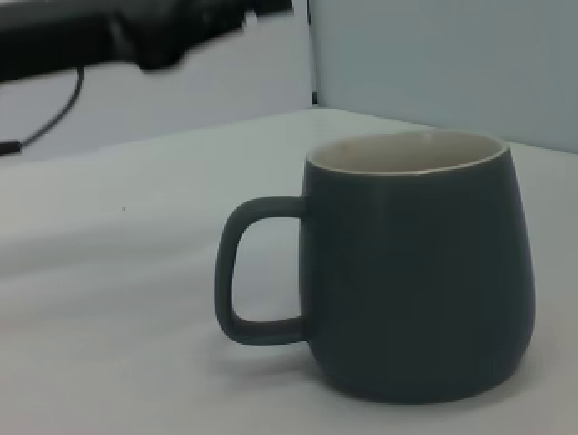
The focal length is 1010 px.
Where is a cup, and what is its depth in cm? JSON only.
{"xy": [418, 288], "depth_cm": 37.0}
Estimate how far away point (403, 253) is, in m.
0.371
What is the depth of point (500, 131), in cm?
79.6
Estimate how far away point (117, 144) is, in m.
0.877
